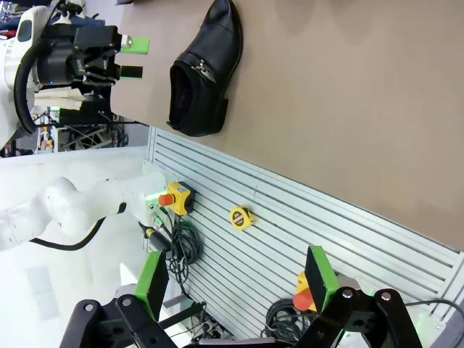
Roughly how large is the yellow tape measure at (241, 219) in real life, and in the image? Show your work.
Physical size ≈ 5.5 cm
Endpoints: (235, 208), (246, 227)
Apparent size = √((246 - 235)² + (227 - 208)²) = 22 px
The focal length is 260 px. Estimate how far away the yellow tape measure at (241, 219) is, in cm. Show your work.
Distance = focal length × physical size / apparent size = 260 × 5.5 / 22 = 65.0 cm
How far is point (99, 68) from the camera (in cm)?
33.8
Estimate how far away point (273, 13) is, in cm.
37.9
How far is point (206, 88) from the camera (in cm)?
42.8
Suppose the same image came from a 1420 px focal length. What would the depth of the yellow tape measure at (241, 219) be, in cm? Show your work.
Distance = focal length × physical size / apparent size = 1420 × 5.5 / 22 = 355.0 cm
